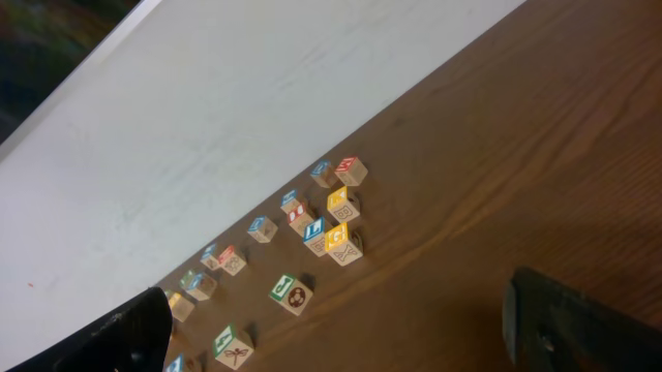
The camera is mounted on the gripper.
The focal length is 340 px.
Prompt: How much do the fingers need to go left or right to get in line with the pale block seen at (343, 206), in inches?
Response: Right 0.7in

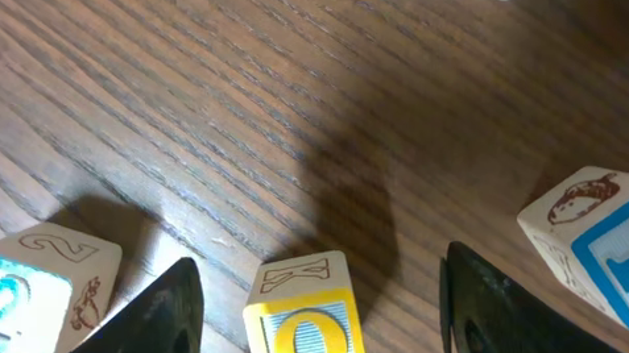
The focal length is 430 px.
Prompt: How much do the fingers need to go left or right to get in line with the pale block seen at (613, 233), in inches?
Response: Right 3.1in

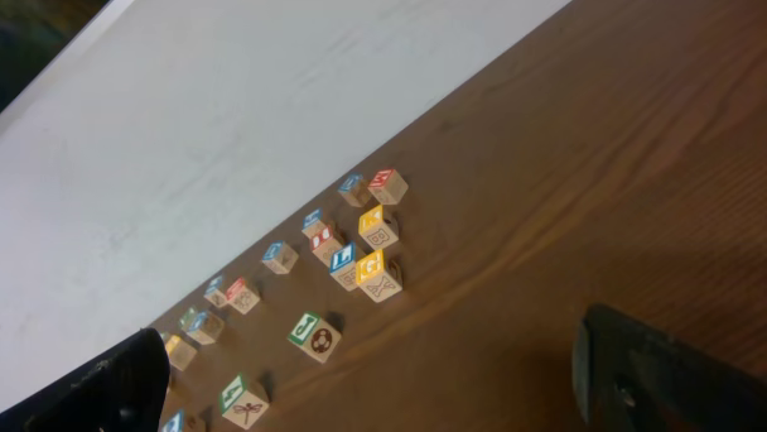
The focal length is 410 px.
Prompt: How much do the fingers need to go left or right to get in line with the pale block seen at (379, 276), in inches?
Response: Right 0.6in

